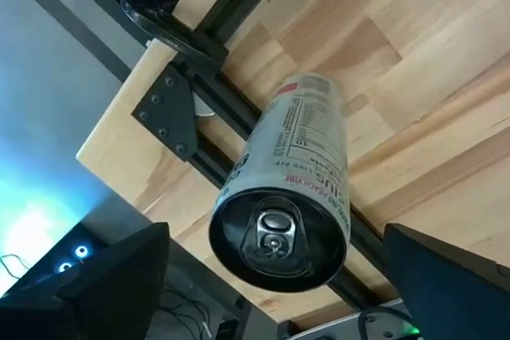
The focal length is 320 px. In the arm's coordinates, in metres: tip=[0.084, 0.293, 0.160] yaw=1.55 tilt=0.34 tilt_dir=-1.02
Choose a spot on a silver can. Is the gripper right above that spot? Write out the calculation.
Silver can: pixel (291, 187)
Going straight down, the gripper lands at: (284, 218)
Error right in the image: about 0.002 m
Error up in the image: about 0.014 m
Image right, in the arm's axes = (cos(yaw), sin(yaw)) = (cos(1.55), sin(1.55)) = (0.021, 1.000)
Image up, in the arm's axes = (-sin(yaw), cos(yaw)) = (-1.000, 0.021)
Move = error right * image right + error up * image up = 0.002 * (0.021, 1.000) + 0.014 * (-1.000, 0.021) = (-0.014, 0.002) m
Target = tip + move = (0.084, 0.293) + (-0.014, 0.002) = (0.070, 0.295) m
Distance to move = sqrt((-0.014)^2 + 0.002^2) = 0.014 m
Lined up (within 0.02 m)? 0.014 < 0.02, so yes
